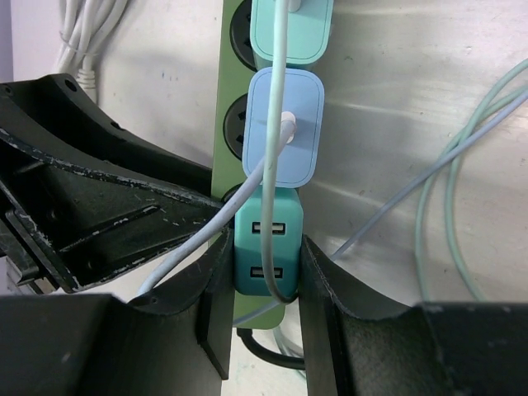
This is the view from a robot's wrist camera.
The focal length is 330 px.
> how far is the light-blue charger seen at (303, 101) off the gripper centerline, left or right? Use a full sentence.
The TCP must translate sideways to align with the light-blue charger seen at (303, 101), by 14 mm to the right.
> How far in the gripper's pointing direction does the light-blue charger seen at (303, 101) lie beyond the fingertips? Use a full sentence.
To be level with the light-blue charger seen at (303, 101), the gripper must still advance 32 mm.
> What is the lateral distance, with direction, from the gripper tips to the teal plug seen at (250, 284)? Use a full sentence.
Lining my fingers up with the teal plug seen at (250, 284) takes a sideways move of 7 mm to the left.
